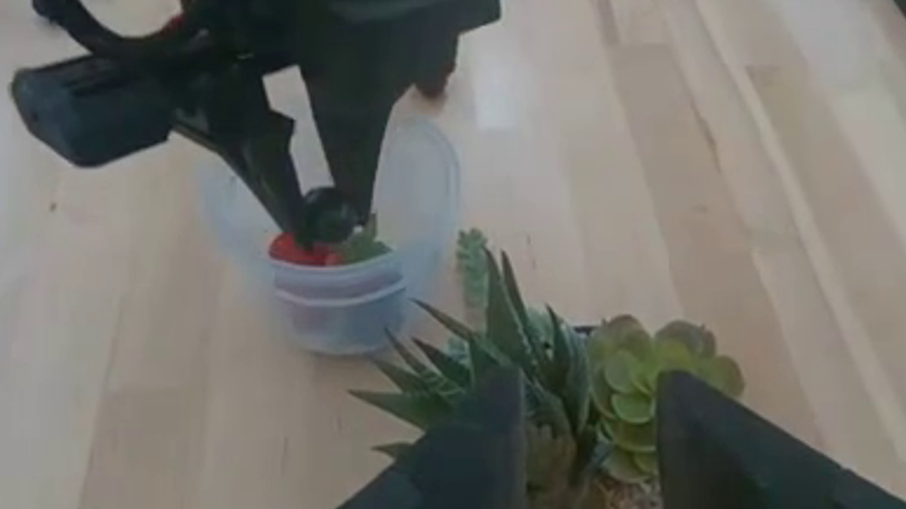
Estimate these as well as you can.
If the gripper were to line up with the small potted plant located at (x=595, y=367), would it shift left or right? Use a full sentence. Relative to the gripper, the small potted plant located at (x=595, y=367) is on the right.
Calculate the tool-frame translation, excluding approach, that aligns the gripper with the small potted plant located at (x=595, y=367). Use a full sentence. To line the gripper up with the small potted plant located at (x=595, y=367) in its own frame, it should move 1.8 centimeters right and 6.6 centimeters down.
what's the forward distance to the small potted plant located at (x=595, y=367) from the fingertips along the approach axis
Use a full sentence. The forward distance from the fingertips along the approach axis to the small potted plant located at (x=595, y=367) is 15.6 centimeters.
